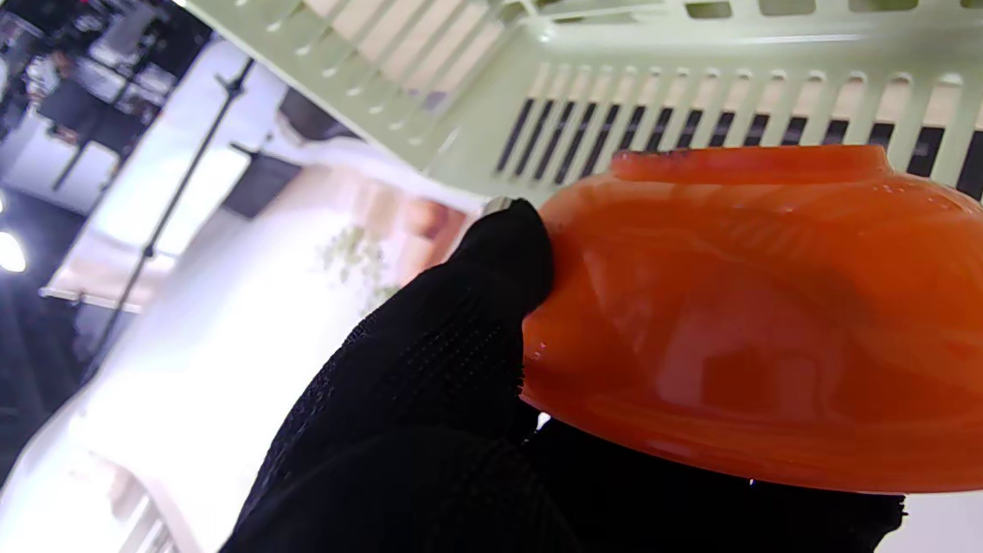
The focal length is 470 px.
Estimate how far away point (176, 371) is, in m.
0.759
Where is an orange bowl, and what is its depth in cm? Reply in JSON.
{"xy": [794, 331], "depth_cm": 9.1}
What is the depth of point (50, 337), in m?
3.200
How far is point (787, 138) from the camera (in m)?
0.271
